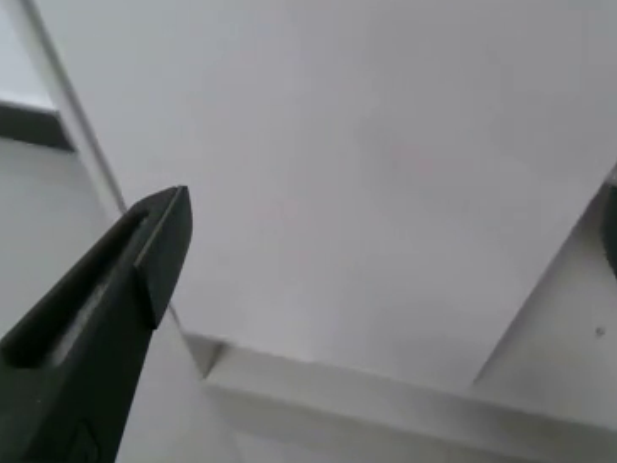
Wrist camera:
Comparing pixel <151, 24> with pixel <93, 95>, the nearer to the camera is pixel <151, 24>.
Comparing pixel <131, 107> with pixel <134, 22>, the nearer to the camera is pixel <134, 22>.
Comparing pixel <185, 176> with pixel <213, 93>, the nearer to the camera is pixel <213, 93>.
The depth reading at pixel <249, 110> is 28.4 cm.
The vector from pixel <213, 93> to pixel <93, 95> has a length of 6.8 cm.
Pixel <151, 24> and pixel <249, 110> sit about 5.9 cm from each other.
